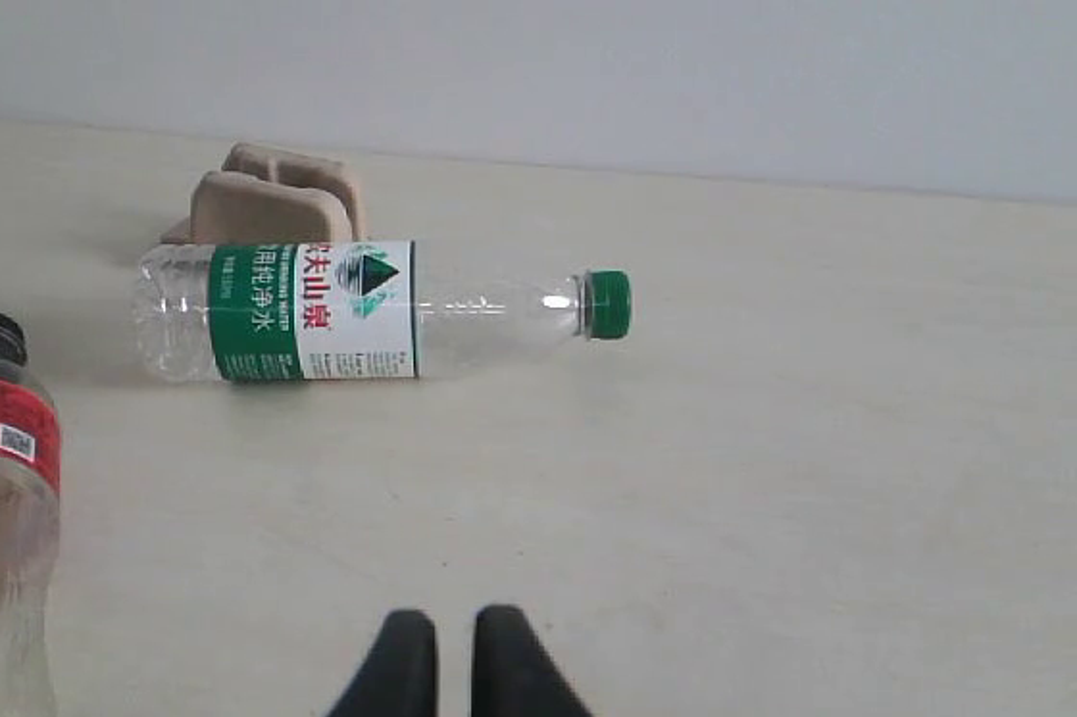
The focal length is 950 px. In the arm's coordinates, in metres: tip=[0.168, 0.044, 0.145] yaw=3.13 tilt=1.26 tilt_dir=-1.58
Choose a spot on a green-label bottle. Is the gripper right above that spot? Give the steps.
Green-label bottle: pixel (349, 314)
Spot straight below the gripper: below the image
Error right in the image ≈ -0.046 m
Error up in the image ≈ 0.284 m
Image right, in the arm's axes = (cos(yaw), sin(yaw)) = (cos(3.13), sin(3.13)) = (-1.000, 0.012)
Image up, in the arm's axes = (-sin(yaw), cos(yaw)) = (-0.012, -1.000)
Move = error right × image right + error up × image up = -0.046 × (-1.000, 0.012) + 0.284 × (-0.012, -1.000) = (0.043, -0.285) m
New position = tip + move = (0.168, 0.044) + (0.043, -0.285) = (0.211, -0.241) m
Distance to move = √(0.043² + (-0.285)²) = 0.288 m
Lined up (within 0.02 m)? 0.288 ≥ 0.02, so no
